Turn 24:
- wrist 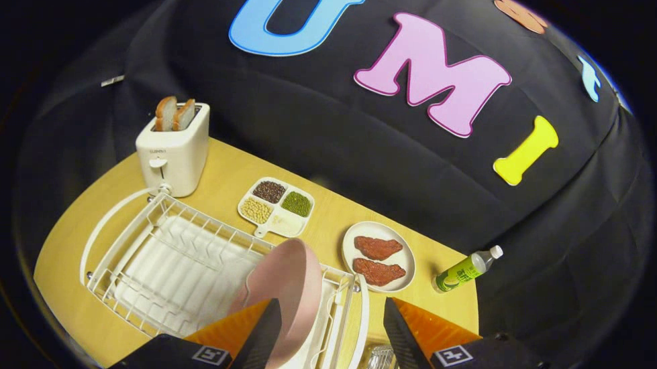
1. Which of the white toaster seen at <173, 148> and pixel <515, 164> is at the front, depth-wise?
the white toaster seen at <173, 148>
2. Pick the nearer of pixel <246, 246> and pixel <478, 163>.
pixel <246, 246>
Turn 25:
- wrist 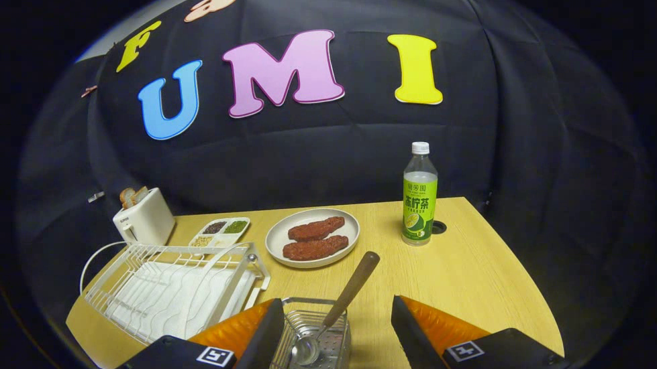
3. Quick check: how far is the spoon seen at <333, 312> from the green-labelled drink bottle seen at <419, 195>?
26.5 centimetres
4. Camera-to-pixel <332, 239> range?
41.8 centimetres
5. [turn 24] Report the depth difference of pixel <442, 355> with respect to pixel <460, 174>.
-53.1 centimetres
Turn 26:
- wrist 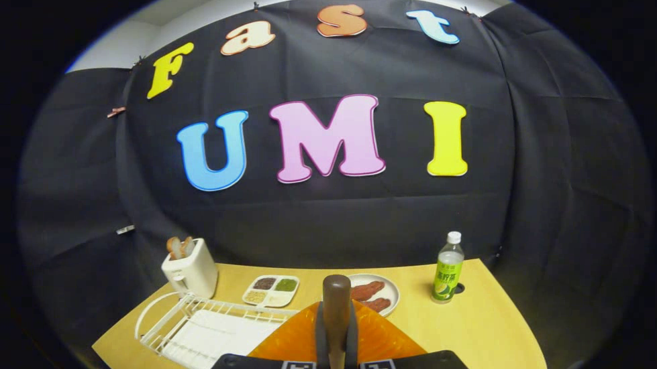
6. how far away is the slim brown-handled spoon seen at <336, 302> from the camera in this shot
9.3 centimetres
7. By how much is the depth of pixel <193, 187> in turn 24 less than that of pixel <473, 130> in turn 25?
18.2 centimetres
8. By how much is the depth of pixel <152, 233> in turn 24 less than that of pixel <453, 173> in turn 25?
34.9 centimetres
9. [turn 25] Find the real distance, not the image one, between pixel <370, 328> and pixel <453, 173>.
63.0 centimetres
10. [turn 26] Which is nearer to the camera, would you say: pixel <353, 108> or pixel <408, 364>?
pixel <408, 364>
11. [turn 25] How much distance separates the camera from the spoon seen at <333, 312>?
16.9 centimetres
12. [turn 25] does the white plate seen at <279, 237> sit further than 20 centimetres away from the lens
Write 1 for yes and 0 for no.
1
